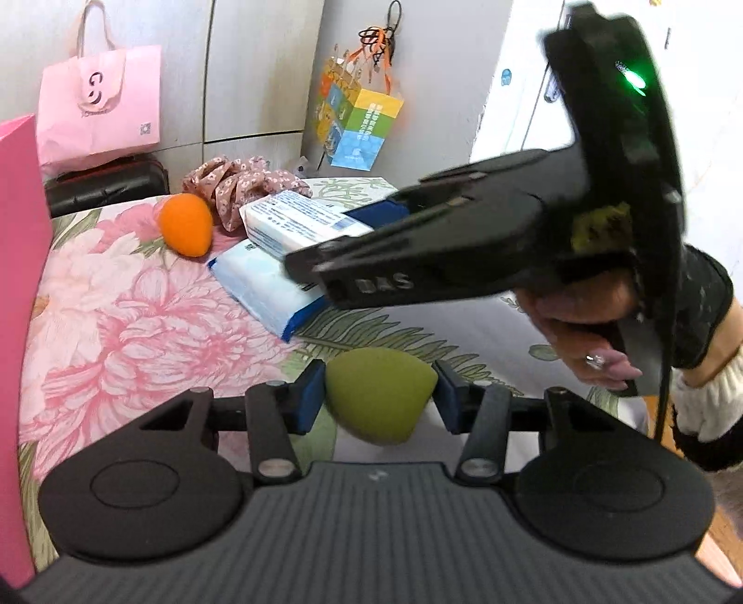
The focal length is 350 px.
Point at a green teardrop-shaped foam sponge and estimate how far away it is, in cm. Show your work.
Pixel: (377, 390)
Edge pixels: (352, 433), (394, 349)
Size in the image = √((394 − 352)² + (433 − 349)²) = 94 px
Physical size ≈ 3.7 cm
Distance = focal length × physical size ÷ size in the image = 350 × 3.7 ÷ 94 = 13.8 cm
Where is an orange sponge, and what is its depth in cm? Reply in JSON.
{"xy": [184, 219], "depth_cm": 20.5}
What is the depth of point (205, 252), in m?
0.227
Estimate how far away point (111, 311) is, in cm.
16.5
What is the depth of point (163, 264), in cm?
20.9
